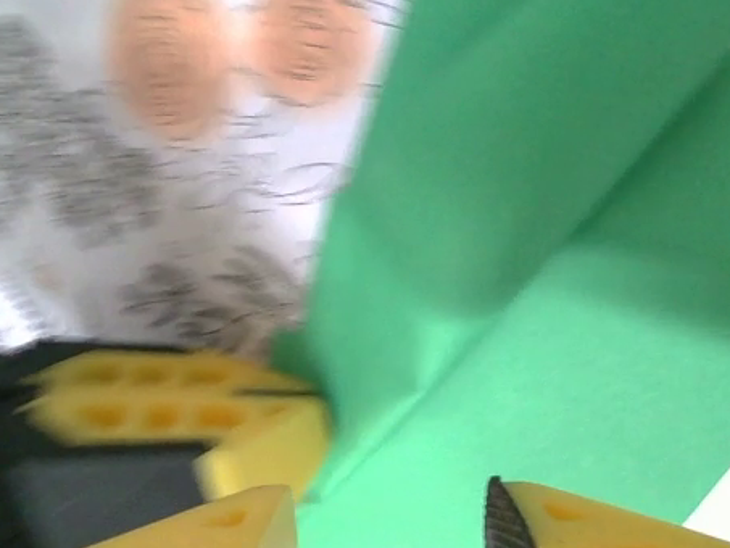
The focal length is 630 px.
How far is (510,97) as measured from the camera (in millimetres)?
111

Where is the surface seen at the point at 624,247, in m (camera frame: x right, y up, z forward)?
(0.048, 0.005, 0.114)

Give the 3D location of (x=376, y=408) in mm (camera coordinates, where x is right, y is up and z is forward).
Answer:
(3, -32, 148)

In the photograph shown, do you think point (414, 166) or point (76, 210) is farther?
point (76, 210)

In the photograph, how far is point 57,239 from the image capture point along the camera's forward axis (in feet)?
0.653

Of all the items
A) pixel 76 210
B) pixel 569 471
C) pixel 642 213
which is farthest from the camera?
pixel 76 210

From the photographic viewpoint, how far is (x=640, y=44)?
10.0 centimetres

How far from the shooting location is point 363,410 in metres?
0.151

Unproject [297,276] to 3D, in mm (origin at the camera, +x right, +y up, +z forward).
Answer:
(-16, -1, 155)

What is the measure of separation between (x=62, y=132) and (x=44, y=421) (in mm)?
94

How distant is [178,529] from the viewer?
0.248 feet

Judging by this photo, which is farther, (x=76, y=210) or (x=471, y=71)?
(x=76, y=210)

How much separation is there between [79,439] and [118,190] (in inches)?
3.17

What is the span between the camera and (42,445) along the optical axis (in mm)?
118

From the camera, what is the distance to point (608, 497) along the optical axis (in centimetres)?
13.1

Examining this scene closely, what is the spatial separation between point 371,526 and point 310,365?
0.047m

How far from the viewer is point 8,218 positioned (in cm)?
20.9

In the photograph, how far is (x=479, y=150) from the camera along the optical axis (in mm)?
116

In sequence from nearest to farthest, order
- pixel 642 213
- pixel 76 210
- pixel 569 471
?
pixel 642 213 → pixel 569 471 → pixel 76 210

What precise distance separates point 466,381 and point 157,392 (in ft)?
0.228

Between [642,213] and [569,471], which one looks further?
[569,471]

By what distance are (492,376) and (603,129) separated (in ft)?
0.188

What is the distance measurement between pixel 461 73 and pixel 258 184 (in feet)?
0.193
